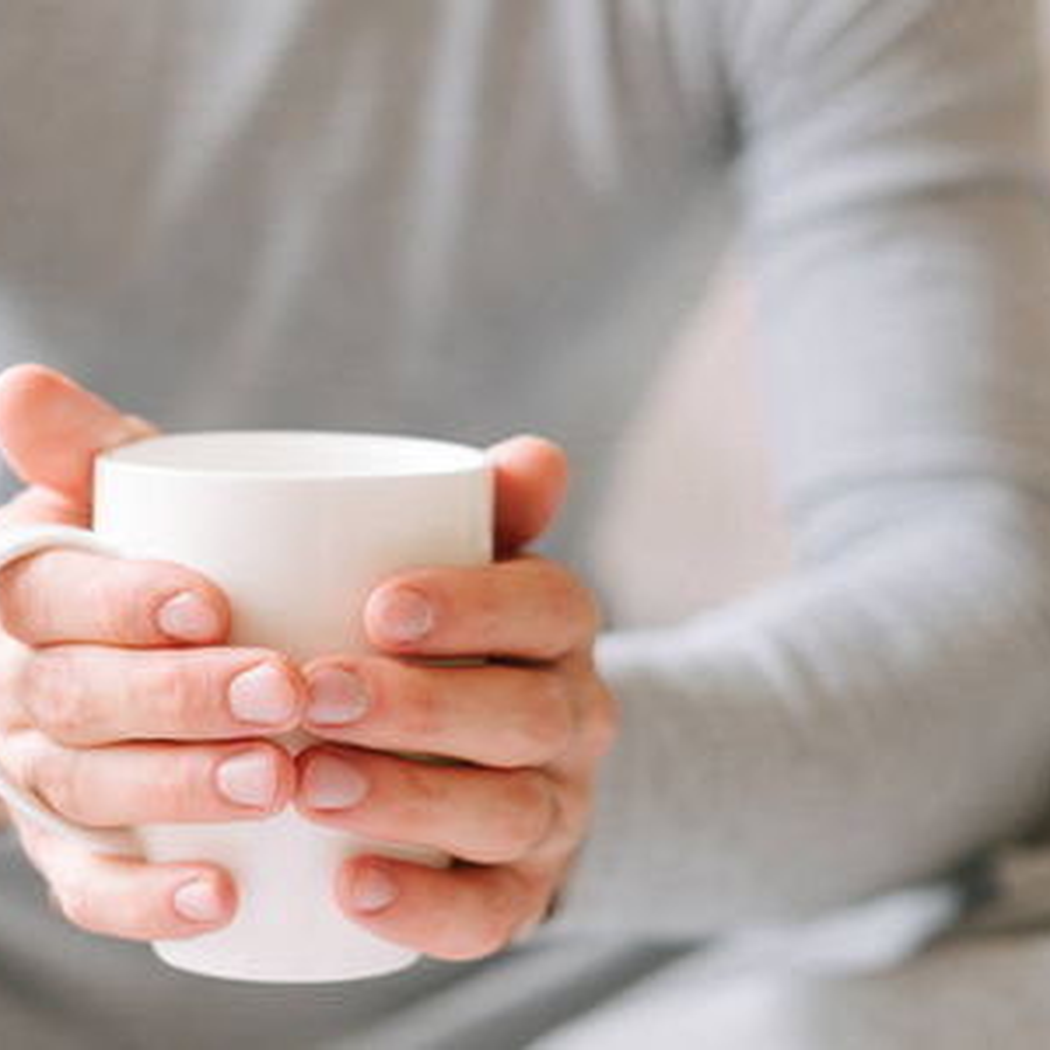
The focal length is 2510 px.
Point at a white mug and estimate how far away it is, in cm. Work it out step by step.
Location: (281, 600)
Endpoints: (211, 971), (281, 432)
Size in the image = √((281 - 211)² + (971 - 432)²) = 544 px
Actual size ≈ 11.0 cm
Depth = focal length · actual size / size in the image = 2510 · 11.0 / 544 = 50.8 cm
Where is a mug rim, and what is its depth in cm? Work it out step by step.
Location: (295, 456)
Endpoints: (103, 453), (488, 456)
Size in the image = √((488 - 103)² + (456 - 453)²) = 385 px
Actual size ≈ 8.6 cm
Depth = focal length · actual size / size in the image = 2510 · 8.6 / 385 = 56.1 cm
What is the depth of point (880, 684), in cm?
71.0
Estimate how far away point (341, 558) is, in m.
0.501
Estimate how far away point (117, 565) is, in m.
0.508
